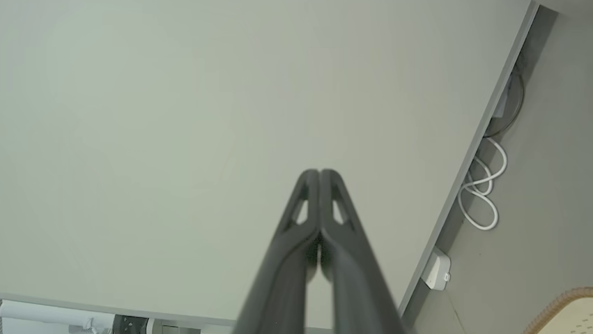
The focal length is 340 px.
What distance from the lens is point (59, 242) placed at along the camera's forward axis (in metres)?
0.81

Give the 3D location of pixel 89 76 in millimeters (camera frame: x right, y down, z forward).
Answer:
(-378, -166, 643)

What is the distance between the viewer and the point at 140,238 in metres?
0.81

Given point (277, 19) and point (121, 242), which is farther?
point (121, 242)

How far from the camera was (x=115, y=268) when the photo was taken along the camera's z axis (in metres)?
0.85

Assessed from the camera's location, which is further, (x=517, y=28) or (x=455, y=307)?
(x=455, y=307)

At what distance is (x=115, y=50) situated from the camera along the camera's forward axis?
622mm

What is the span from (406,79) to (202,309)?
2.520 ft

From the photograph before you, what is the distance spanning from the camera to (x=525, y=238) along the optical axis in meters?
0.62

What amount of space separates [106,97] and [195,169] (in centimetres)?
21.1

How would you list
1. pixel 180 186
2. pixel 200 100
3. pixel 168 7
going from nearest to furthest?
pixel 168 7 < pixel 200 100 < pixel 180 186

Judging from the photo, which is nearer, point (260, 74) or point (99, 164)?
point (260, 74)

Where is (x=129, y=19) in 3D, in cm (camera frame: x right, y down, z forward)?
(-28.7, -25.4, 60.0)

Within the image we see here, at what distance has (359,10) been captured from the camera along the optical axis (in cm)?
59.2

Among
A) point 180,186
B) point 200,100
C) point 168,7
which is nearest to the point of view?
point 168,7

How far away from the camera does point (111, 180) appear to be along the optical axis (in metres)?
0.74

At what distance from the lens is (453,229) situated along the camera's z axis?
867mm

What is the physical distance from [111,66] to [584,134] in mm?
835

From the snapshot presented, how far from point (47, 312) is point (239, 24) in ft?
3.26

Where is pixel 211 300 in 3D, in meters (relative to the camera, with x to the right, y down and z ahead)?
(-0.221, 0.347, 0.908)

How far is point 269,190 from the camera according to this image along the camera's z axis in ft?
2.49

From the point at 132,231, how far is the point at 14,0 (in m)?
0.49

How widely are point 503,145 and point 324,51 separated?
1.483 feet
